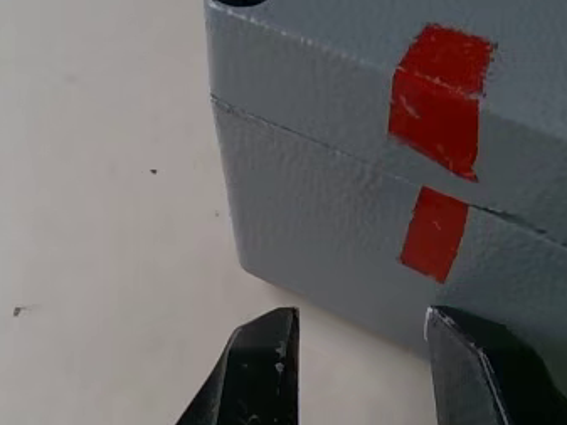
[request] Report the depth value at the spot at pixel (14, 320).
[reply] ~132mm
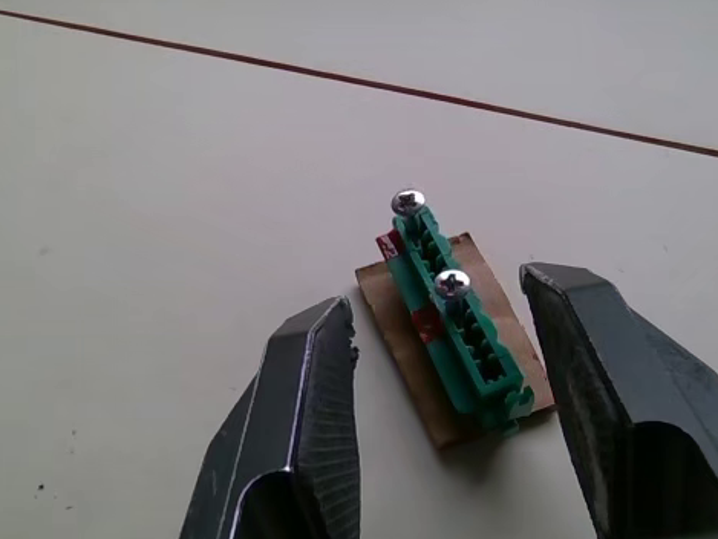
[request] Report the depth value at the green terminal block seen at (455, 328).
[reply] ~99mm
